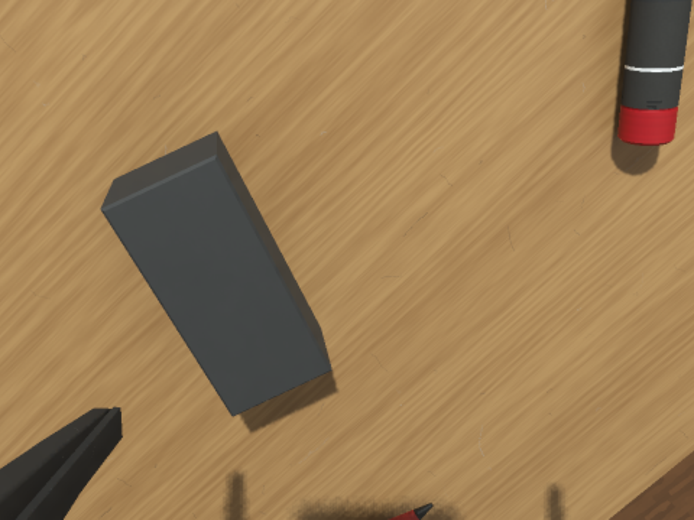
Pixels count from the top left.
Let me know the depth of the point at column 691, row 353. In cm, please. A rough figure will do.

approximately 28 centimeters

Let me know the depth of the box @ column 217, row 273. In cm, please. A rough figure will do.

approximately 20 centimeters

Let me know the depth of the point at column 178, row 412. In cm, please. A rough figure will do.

approximately 25 centimeters

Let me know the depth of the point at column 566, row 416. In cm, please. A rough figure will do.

approximately 28 centimeters

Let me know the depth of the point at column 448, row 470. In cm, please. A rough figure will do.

approximately 28 centimeters

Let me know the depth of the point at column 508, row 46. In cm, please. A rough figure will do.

approximately 22 centimeters

